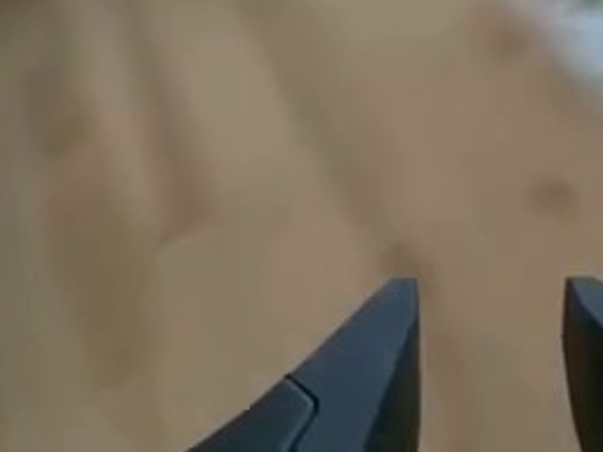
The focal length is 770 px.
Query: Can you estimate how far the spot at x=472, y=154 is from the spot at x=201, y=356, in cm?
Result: 14.1 cm
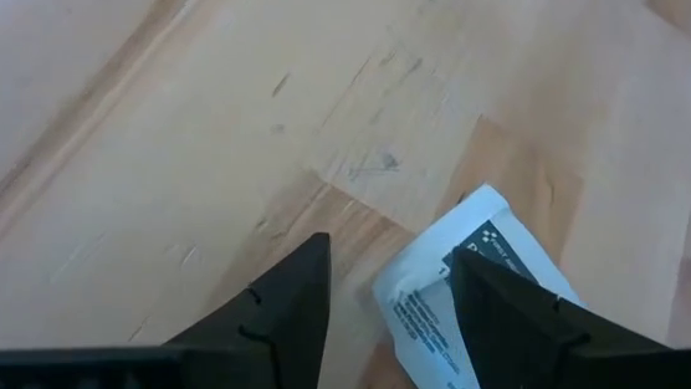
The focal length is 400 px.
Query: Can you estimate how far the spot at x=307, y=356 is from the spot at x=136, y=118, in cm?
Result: 7.2 cm
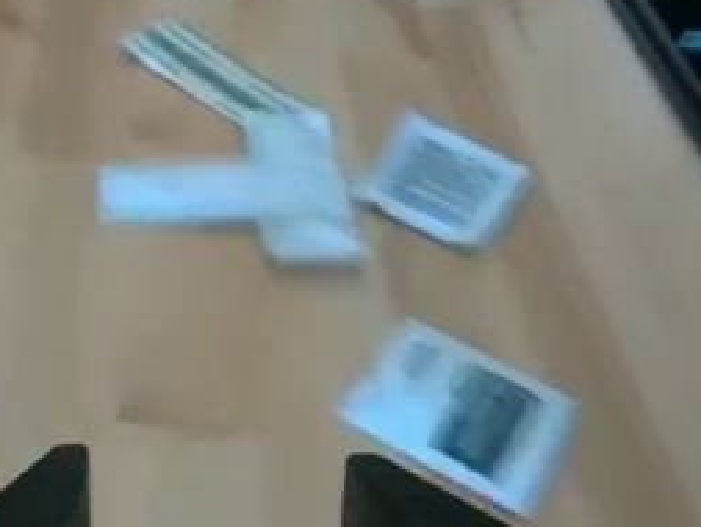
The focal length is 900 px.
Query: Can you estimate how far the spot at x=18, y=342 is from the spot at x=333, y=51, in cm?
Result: 21.1 cm
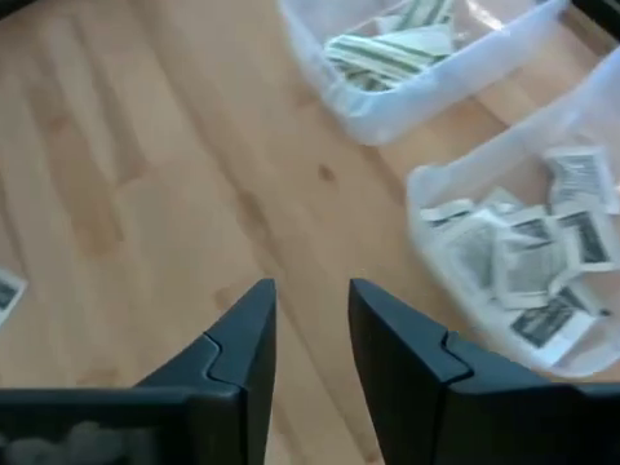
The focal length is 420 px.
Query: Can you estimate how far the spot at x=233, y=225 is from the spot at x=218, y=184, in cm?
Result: 4.1 cm
